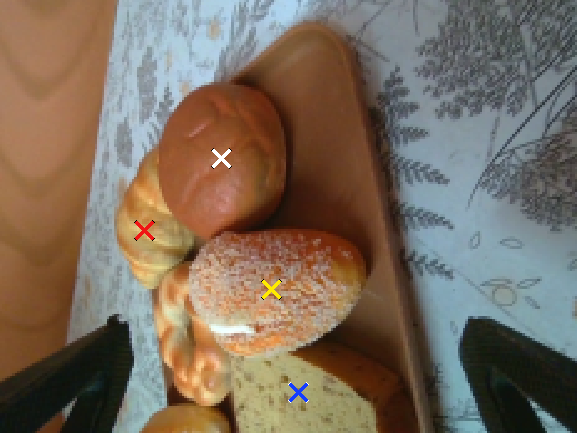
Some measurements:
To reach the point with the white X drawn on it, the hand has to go left.
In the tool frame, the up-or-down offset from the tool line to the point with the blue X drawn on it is 7.9 cm down.
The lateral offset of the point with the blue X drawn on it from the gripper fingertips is 0.2 cm right.
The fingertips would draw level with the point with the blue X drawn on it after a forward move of 4.2 cm.
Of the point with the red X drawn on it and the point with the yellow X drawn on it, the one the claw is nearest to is the point with the yellow X drawn on it.
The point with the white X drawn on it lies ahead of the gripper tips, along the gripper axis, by 9.5 cm.
